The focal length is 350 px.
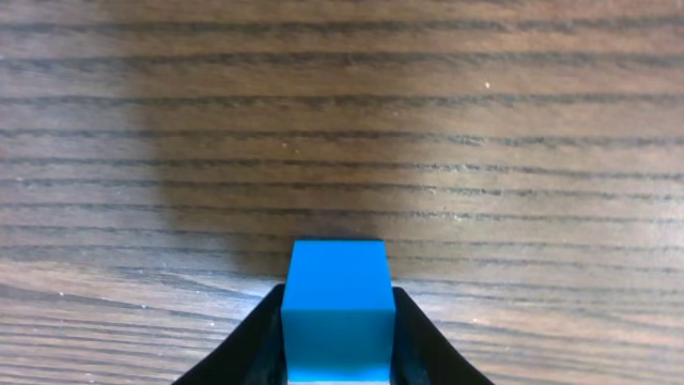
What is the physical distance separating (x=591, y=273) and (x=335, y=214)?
0.081 metres

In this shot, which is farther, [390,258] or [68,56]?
[390,258]

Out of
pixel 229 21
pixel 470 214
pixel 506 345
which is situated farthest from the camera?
pixel 506 345

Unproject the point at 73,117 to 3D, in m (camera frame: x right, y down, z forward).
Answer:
(-0.064, -0.019, 0.083)

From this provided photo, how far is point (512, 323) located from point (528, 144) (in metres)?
0.064

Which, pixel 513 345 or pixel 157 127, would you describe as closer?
pixel 157 127

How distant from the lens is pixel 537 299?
11.2cm

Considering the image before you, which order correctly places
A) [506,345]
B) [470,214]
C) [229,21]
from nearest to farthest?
[229,21] < [470,214] < [506,345]

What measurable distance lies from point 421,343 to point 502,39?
0.066m

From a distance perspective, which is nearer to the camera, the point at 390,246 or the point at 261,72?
the point at 261,72

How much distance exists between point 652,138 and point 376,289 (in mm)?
77

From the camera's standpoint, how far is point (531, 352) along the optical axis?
12.3 centimetres

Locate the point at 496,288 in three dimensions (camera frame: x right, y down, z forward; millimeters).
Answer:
(49, 29, 109)

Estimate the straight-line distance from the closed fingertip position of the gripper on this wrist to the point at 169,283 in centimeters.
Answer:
5.3

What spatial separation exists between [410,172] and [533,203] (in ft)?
0.117

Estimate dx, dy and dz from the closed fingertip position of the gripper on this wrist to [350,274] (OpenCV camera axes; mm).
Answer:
(2, -11, -13)

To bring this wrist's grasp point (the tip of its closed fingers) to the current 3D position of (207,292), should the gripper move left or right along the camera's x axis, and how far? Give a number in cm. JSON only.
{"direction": "left", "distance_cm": 4.1}

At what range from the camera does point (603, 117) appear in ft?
0.273

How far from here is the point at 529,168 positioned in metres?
0.089

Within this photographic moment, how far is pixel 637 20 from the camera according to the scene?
7.4 cm

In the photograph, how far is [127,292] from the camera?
108 millimetres

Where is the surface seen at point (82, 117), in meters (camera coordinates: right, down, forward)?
(-0.062, -0.019, 0.083)

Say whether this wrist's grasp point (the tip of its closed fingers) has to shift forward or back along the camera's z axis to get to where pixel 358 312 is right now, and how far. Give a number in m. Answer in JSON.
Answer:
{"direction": "back", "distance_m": 0.024}

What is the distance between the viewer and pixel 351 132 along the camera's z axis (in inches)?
3.33

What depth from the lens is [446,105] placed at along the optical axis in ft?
0.269

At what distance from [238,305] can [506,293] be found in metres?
0.085

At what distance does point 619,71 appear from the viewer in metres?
0.078
